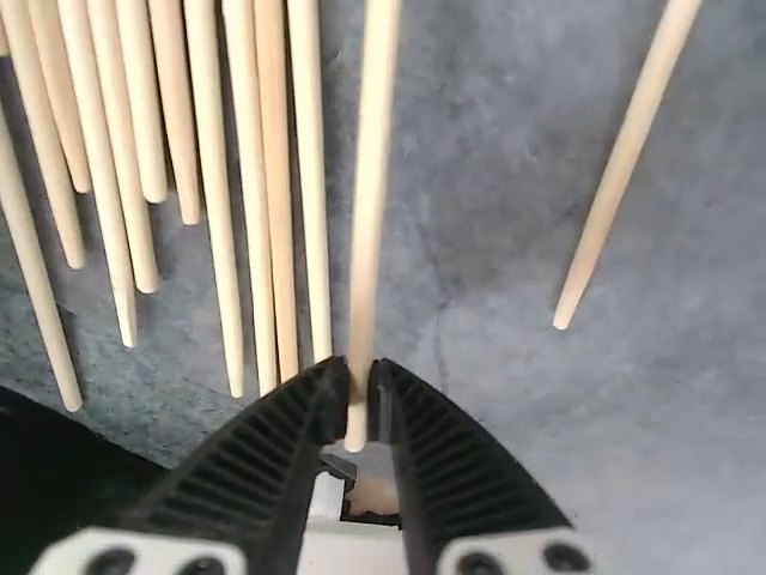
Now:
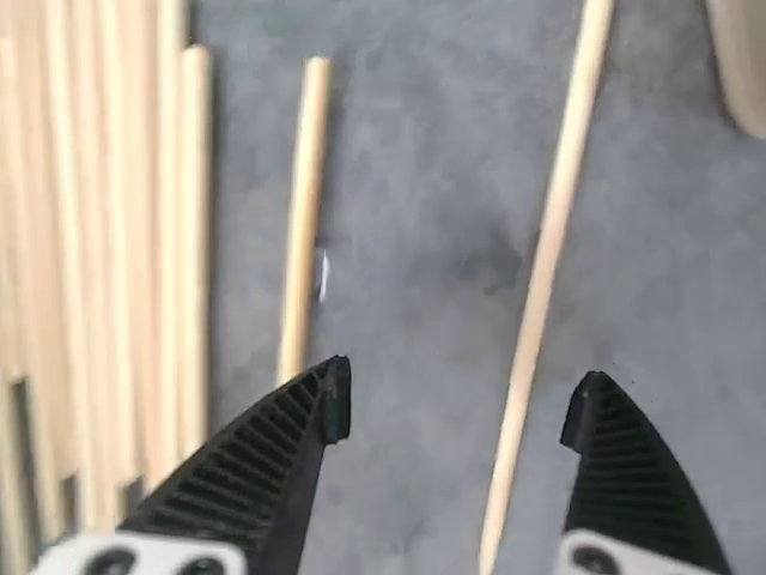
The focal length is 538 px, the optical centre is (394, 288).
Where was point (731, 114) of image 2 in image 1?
out of view
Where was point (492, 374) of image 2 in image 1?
[597, 81]
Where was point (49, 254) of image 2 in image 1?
out of view
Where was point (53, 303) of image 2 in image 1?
out of view
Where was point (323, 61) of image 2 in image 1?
out of view
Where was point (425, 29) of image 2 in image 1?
out of view
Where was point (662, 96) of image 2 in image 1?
out of view
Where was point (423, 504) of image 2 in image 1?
[485, 256]
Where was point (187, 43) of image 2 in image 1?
out of view
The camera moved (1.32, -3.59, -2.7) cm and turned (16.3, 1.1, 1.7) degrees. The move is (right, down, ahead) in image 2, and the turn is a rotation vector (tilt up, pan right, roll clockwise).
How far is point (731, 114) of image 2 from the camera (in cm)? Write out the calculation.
In image 1: out of view, so can't triangulate
Depth ≈ 13.3 cm
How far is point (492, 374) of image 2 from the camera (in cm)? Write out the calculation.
In image 1: (597, 81)
Lens distortion: small
Without the rotation = (597, 81) rotated by (-16.3, -1.1, -1.7) degrees = (569, 239)
Shift in y = 239 − 374 = -135 px
Pixels from centre = 239 − 288 = -49 px
Depth = (focal length × move down − pixels from centre × move ahead) ÷ shift = (538 × (-3.59) − (-49) × (-2.7)) ÷ (-135) = (-1931.42 − 132.3) ÷ (-135) = -2063.72 ÷ (-135) = 15.3 cm
